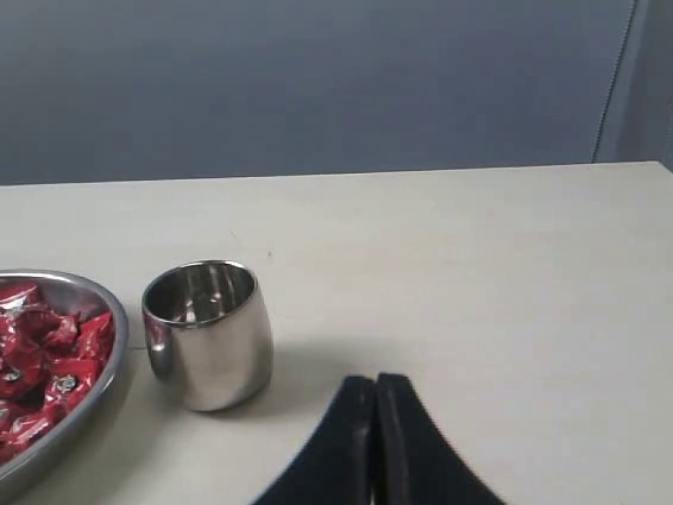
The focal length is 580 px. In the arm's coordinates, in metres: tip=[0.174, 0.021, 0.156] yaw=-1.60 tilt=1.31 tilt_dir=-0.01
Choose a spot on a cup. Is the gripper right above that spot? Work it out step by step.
Cup: at (208, 335)
Spot straight below the gripper: below the picture
Offset right in the picture ≈ -0.099 m
Offset up in the picture ≈ 0.164 m
Picture right, in the arm's axes = (cos(yaw), sin(yaw)) = (cos(-1.60), sin(-1.60)) = (-0.029, -1.000)
Picture up, in the arm's axes = (-sin(yaw), cos(yaw)) = (1.000, -0.029)
Move = offset right × picture right + offset up × picture up = -0.099 × (-0.029, -1.000) + 0.164 × (1.000, -0.029) = (0.167, 0.094) m
Target = tip + move = (0.174, 0.021) + (0.167, 0.094) = (0.341, 0.115) m
Length of the move = √(0.167² + 0.094²) = 0.192 m
Lined up (within 0.02 m)? 0.192 ≥ 0.02, so no
